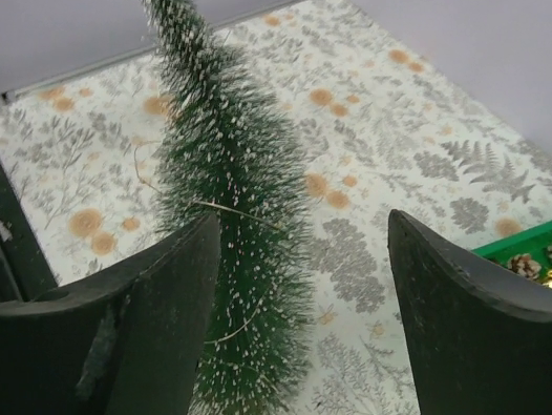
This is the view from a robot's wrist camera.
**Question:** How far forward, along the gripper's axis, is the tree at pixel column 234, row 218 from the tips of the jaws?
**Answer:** 4.3 centimeters

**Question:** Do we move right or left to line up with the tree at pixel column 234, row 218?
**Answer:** Left

